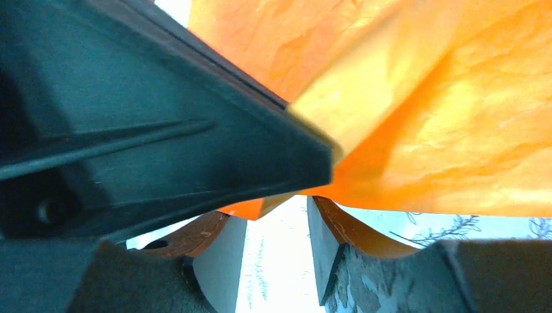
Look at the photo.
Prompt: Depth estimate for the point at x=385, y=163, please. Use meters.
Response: I'd say 0.141 meters.

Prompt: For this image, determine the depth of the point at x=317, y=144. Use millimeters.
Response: The point at x=317, y=144 sits about 73 millimeters away.

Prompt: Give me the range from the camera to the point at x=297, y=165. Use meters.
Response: About 0.076 meters from the camera.

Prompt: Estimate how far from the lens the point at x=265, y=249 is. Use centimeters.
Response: It's roughly 21.4 centimeters from the lens.

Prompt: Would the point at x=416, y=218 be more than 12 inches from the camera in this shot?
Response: No

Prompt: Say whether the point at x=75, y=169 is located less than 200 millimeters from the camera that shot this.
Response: Yes

